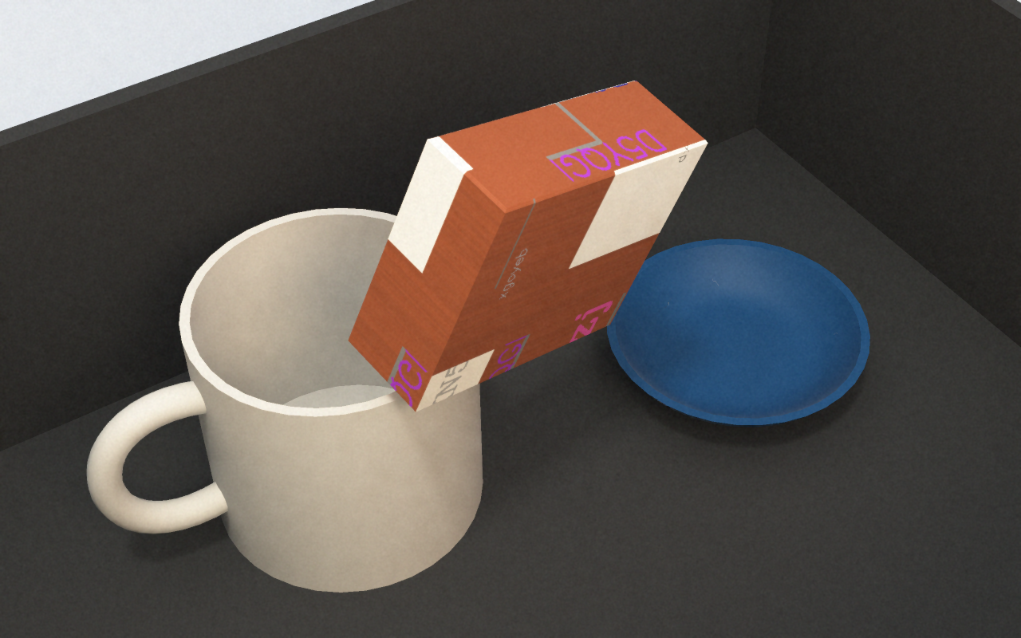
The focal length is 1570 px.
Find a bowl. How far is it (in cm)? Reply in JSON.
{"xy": [739, 332], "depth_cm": 55.3}
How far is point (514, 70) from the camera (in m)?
0.546
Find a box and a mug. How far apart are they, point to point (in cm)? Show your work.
Box: at (521, 238), depth ≈ 38.4 cm
Mug: at (295, 464), depth ≈ 43.9 cm
Gap in the image plane ≈ 8.7 cm
Depth gap = 43.9 − 38.4 = 5.5 cm
Distance = √(gap in the image plane² + depth gap²) = √(8.7² + 5.5²) = 10.3 cm
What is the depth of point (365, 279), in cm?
50.1
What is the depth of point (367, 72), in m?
0.510
